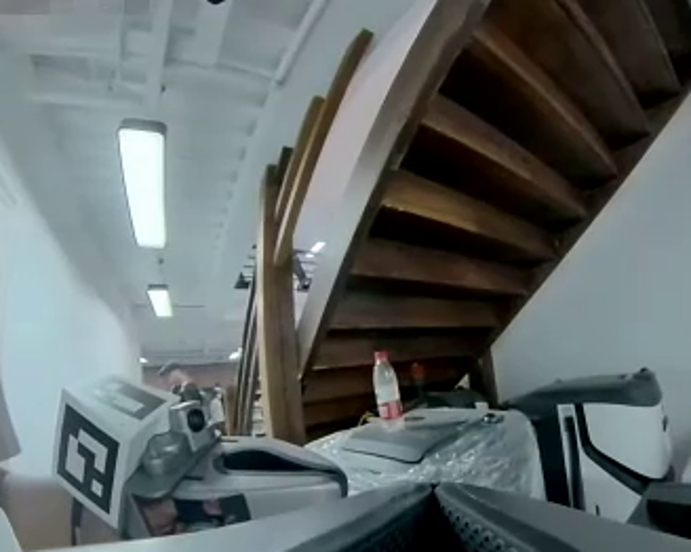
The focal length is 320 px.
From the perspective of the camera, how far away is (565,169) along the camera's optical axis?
1215mm

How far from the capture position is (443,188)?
113.7 centimetres

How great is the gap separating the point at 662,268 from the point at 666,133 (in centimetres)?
70.6

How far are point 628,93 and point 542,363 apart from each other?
1450 millimetres

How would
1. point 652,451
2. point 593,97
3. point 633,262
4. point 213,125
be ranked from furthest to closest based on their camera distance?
point 213,125 > point 633,262 > point 593,97 > point 652,451

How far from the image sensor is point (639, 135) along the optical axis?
1.08m

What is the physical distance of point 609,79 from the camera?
0.85 metres

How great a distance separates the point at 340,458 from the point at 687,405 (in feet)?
5.08

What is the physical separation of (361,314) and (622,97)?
1447 millimetres

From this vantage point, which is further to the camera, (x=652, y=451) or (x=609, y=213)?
(x=609, y=213)

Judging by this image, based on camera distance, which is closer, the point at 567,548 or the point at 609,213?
the point at 567,548

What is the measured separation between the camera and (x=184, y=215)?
7.712 feet

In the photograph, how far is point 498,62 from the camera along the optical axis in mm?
776

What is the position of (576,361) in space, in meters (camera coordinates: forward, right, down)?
(1.344, 1.213, 0.441)

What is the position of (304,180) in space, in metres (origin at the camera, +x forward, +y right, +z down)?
(1.293, -0.169, -0.378)

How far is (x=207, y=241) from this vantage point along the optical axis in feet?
8.95

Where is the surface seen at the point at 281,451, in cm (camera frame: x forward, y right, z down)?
(23.7, -5.8, 13.7)

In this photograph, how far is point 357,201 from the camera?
1013mm

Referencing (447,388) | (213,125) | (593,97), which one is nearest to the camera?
(593,97)

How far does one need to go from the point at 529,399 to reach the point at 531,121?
1.14m

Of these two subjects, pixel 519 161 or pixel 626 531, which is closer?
pixel 626 531

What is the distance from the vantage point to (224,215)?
2.40 meters

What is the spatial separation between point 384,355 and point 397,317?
572 mm
